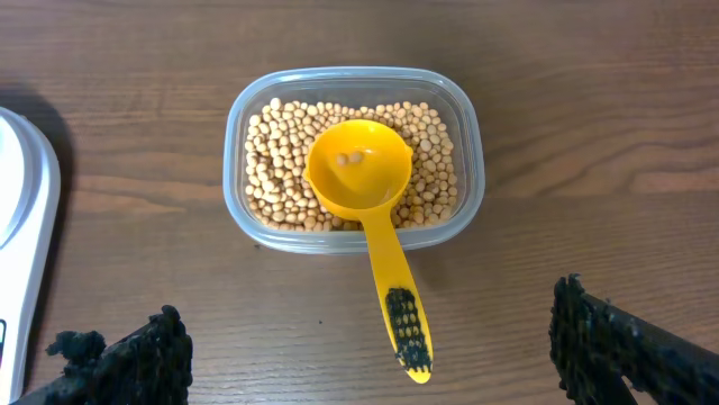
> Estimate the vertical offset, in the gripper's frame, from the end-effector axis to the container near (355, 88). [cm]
3.7 centimetres up
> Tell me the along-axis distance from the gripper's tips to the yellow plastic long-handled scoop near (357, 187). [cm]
Approx. 15.9 centimetres
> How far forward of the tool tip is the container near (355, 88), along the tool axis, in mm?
Approx. 189 millimetres
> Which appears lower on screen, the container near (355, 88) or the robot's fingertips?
The robot's fingertips
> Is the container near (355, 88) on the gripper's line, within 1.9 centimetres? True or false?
False
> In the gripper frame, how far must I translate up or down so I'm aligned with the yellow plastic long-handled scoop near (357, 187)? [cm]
2.4 centimetres down
